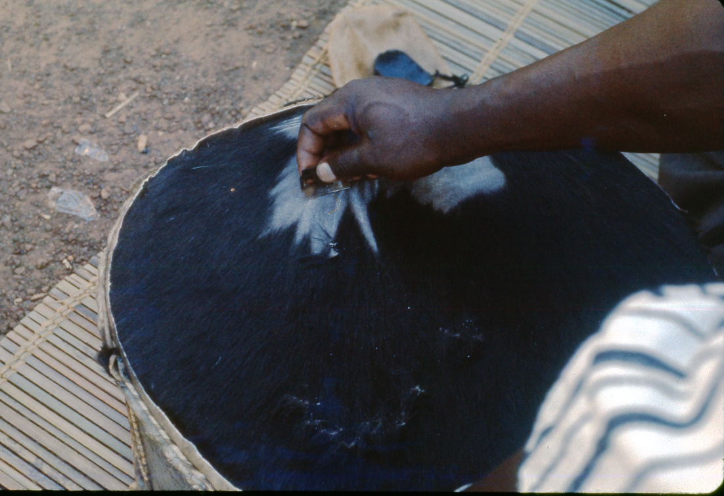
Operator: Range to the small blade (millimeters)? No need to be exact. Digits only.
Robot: 633
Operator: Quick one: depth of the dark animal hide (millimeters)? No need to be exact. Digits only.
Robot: 588
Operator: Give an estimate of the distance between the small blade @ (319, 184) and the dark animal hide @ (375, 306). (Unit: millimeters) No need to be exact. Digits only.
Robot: 121
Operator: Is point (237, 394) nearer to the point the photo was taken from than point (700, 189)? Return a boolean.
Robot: true
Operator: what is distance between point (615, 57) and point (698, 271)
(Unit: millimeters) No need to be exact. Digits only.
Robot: 203
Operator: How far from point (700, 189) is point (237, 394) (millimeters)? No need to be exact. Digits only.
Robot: 581
